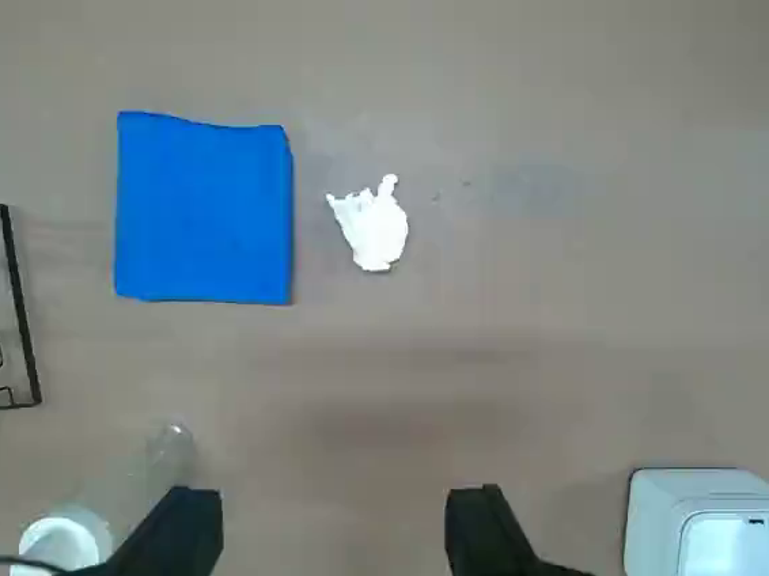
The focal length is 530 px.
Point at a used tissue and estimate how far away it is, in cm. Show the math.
Location: (370, 224)
Opposite edges: (362, 190), (388, 269)
Size in the image = sqrt((388 - 362)**2 + (269 - 190)**2) = 83 px
Real size ~ 8.8 cm
Depth = focal length * real size / size in the image = 530 * 8.8 / 83 = 56.2 cm
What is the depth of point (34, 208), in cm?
57.1
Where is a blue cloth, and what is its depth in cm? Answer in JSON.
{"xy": [205, 207], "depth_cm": 53.8}
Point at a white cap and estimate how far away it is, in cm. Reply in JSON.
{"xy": [69, 537], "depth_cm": 39.7}
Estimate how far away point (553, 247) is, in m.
0.578
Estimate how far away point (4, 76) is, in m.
0.550
